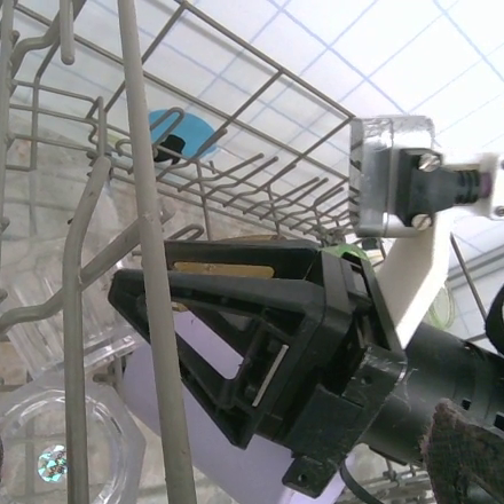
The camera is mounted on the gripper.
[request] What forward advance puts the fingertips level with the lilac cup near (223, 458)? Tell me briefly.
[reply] Around 8.5 cm forward.
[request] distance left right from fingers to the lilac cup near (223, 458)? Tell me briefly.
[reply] 0.5 cm right to line up with the lilac cup near (223, 458).
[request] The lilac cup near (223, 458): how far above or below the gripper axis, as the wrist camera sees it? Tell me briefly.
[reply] Estimate: 10.8 cm down.
